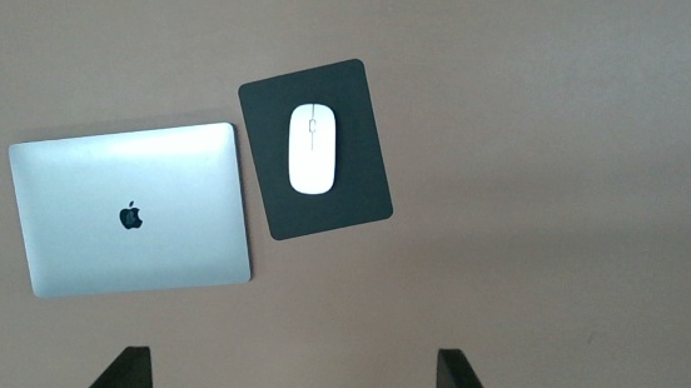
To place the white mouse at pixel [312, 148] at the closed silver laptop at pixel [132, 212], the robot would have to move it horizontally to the left in the image.
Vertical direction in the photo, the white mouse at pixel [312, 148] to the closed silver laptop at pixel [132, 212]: down.
